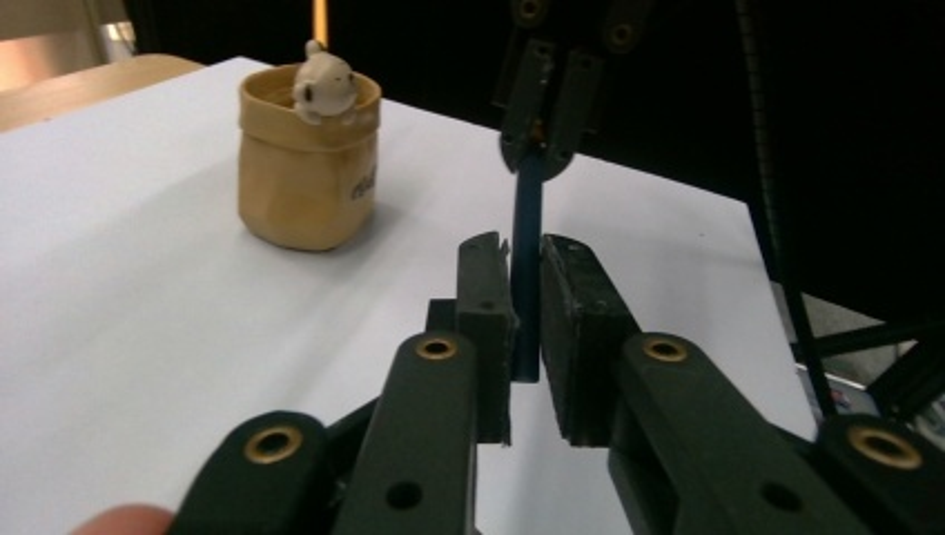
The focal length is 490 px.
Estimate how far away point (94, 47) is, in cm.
147.6
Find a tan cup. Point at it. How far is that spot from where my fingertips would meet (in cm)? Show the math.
Where the fingertips would meet: pixel (513, 299), depth ~ 11.4 cm
Tan cup: pixel (308, 168), depth ~ 23.7 cm
Forward = object depth - fingertip depth = 23.7 - 11.4 = 12.3 cm
Right of the fingertips ~ -9.0 cm
Down from the fingertips ~ -5.6 cm
Straight-line distance = sqrt(forward**2 + right**2 + down**2) = sqrt(12.3**2 + (-9.0)**2 + (-5.6)**2) = 16.2 cm
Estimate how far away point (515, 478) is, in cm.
18.6
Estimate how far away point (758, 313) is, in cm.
29.5
